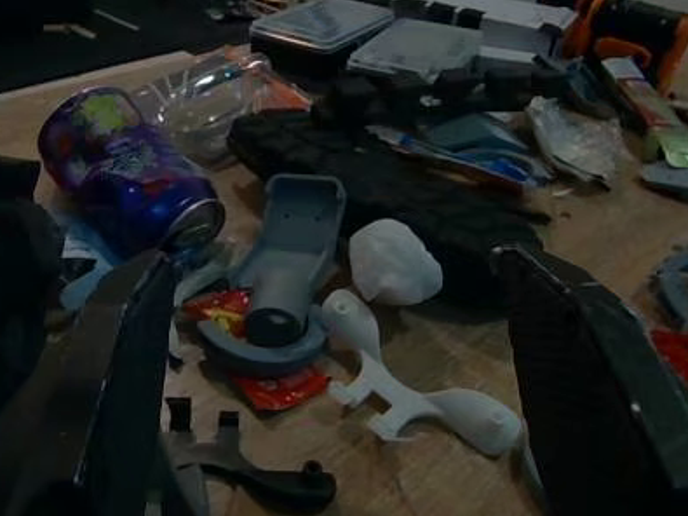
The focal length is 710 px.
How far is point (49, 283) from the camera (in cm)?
29.4
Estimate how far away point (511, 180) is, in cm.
49.0
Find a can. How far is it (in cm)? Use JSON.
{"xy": [115, 164], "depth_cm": 39.8}
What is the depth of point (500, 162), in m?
0.52
